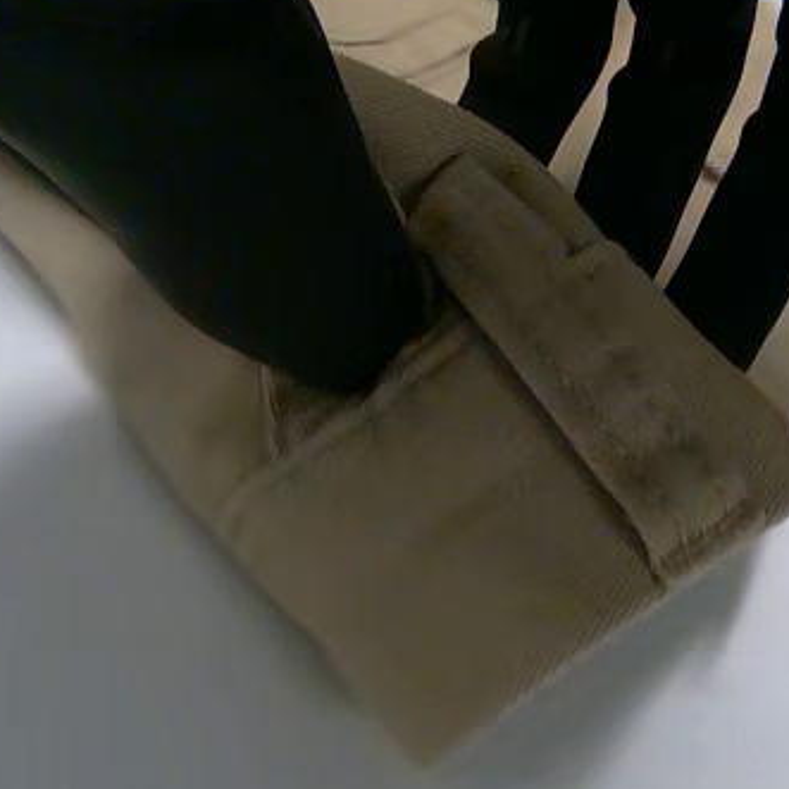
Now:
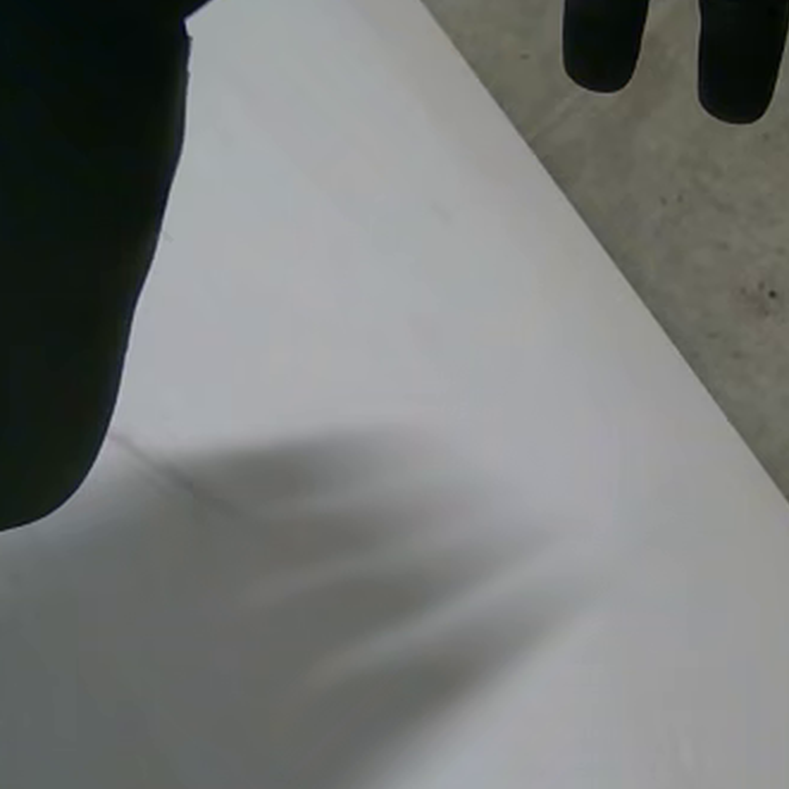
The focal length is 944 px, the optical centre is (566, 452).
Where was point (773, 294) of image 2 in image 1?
out of view
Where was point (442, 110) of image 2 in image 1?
out of view
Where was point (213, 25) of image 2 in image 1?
out of view
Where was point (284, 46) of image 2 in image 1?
out of view
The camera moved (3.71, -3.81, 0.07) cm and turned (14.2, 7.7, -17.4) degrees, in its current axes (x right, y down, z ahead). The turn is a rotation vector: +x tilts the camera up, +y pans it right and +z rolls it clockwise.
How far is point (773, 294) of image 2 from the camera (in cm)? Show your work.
Match in image 1: out of view, so can't triangulate
Estimated depth ≈ 65.9 cm
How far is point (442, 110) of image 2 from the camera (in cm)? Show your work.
Match in image 1: out of view, so can't triangulate
Estimated depth ≈ 58.3 cm
